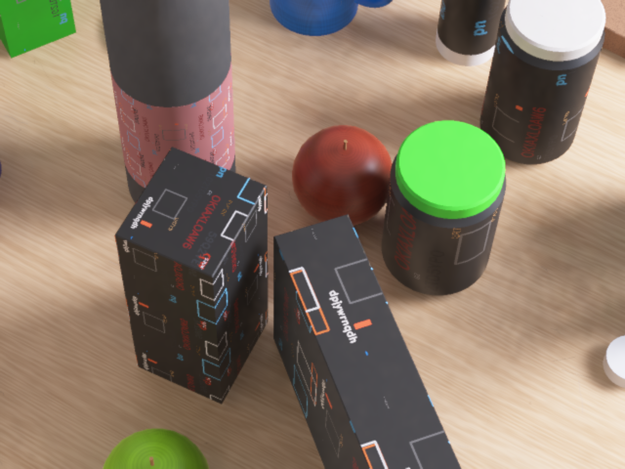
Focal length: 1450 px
1. How far is the jar @ x=541, y=76 from where the picture was taken in metres? Answer in JSON.
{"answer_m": 1.089}
2. Guess how far pixel x=486, y=212 is from the lens. (Unit: metres) Answer in JSON.
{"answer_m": 1.040}
3. What's the camera's distance to pixel x=341, y=283 in metres? Answer in JSON.
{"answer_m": 0.958}
4. What's the camera depth reading for pixel x=206, y=327 in metres? Answer in JSON.
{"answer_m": 0.977}
5. Could you estimate how far the box @ x=195, y=273 is from the camera in metres? Answer in JSON.
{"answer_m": 0.918}
